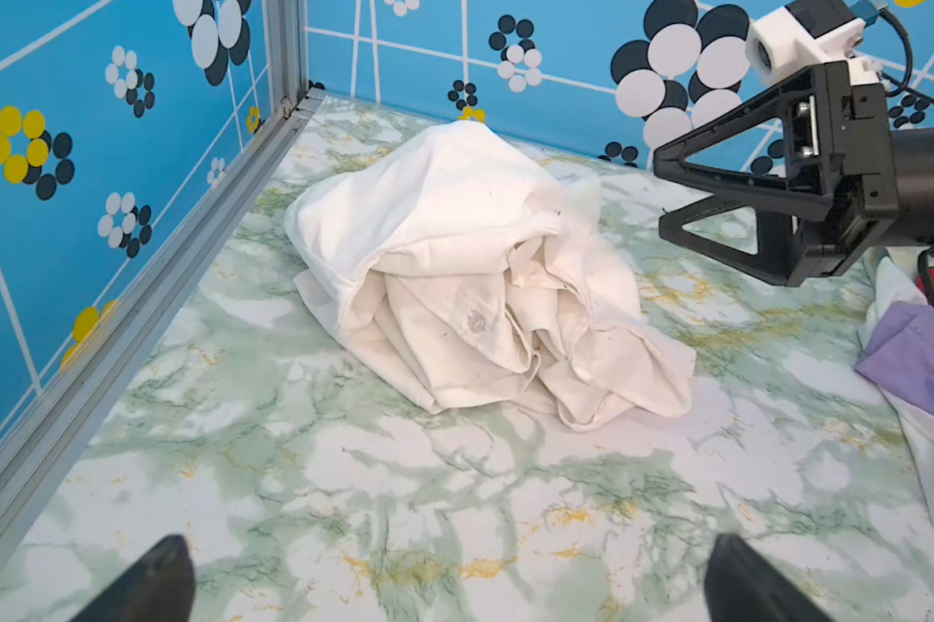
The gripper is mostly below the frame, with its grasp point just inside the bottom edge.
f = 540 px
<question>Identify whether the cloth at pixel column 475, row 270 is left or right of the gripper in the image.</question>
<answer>right</answer>
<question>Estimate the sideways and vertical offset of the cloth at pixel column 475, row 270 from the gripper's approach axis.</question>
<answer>2.7 centimetres to the right / 8.3 centimetres down</answer>
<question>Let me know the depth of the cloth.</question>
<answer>36.1 centimetres</answer>
